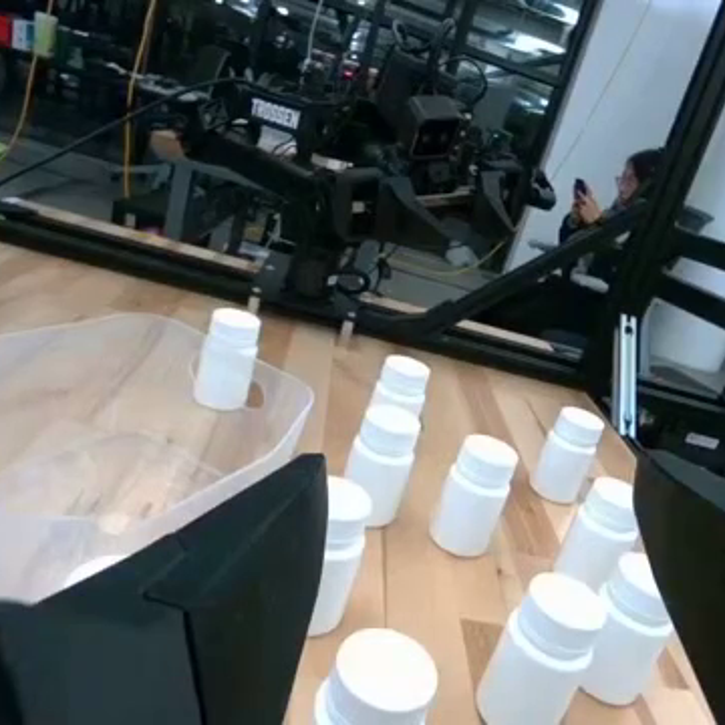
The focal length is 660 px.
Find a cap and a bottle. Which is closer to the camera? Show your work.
Cap: pixel (381, 685), depth ≈ 21.4 cm
Bottle: pixel (538, 663), depth ≈ 28.0 cm
Compare the depths: 21.4 < 28.0
Closer: cap
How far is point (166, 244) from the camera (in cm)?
85.7
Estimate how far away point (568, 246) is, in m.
0.753
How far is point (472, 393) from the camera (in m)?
0.702
